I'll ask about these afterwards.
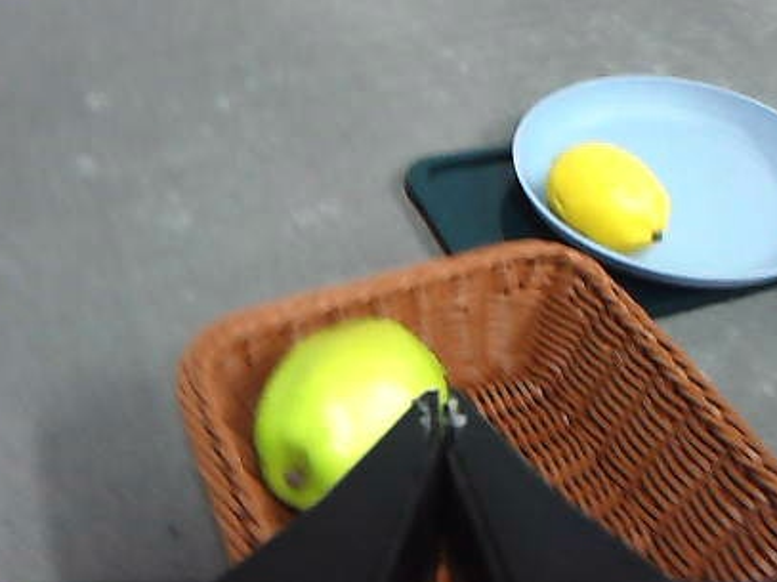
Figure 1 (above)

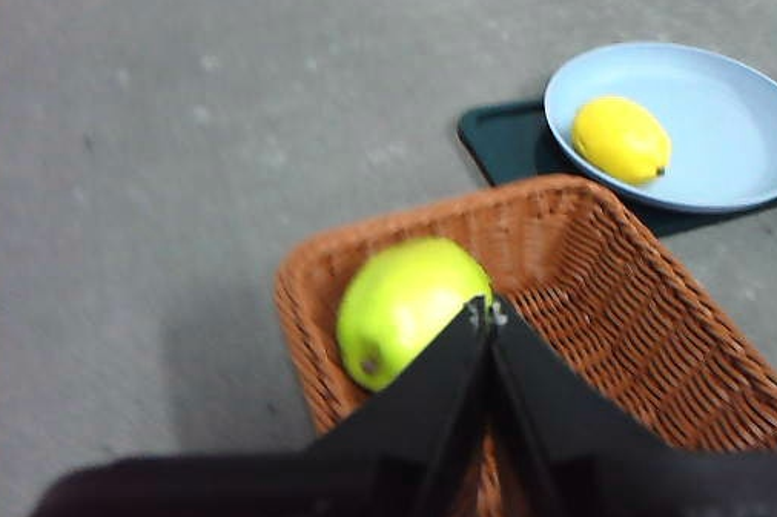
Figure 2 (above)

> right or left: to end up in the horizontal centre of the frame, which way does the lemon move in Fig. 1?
Left.
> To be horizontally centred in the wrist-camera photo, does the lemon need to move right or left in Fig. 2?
Left.
